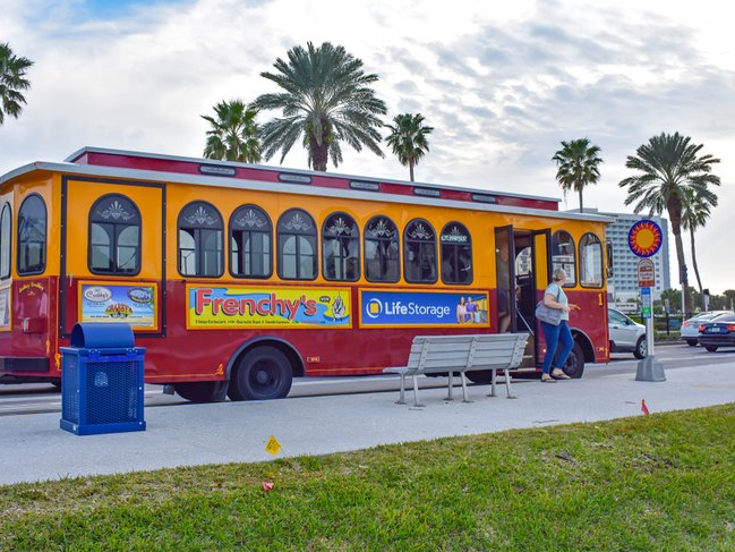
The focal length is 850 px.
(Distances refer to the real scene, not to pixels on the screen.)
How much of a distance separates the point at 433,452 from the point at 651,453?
196cm

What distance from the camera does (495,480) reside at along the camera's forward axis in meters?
6.23

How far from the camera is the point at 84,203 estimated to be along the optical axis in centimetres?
1036

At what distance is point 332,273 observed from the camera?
1246cm

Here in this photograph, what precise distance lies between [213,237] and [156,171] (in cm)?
114

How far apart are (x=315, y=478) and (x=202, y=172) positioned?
20.9ft

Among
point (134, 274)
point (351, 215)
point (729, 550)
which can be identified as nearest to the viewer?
point (729, 550)

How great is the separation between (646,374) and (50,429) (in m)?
9.73

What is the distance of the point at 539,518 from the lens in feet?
18.8

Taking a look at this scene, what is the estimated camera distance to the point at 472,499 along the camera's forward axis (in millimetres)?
5855

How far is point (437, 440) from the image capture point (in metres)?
7.47

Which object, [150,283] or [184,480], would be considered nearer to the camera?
[184,480]

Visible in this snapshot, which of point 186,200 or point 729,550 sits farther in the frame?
point 186,200

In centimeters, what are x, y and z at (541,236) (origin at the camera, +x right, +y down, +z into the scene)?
(318, -72, 1549)

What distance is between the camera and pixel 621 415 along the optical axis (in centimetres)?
971

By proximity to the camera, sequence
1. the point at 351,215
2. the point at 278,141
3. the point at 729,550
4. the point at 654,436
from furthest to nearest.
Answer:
the point at 278,141 > the point at 351,215 > the point at 654,436 > the point at 729,550

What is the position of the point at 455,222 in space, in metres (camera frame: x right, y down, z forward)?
(1.46, -0.88, 14.05)

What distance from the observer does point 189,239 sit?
1113 cm

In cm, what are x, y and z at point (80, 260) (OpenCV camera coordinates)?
(-350, -19, 1025)

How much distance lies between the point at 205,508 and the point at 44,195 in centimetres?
637

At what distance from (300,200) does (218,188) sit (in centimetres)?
132

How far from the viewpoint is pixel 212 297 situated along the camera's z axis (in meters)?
11.2

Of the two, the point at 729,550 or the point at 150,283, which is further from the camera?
the point at 150,283
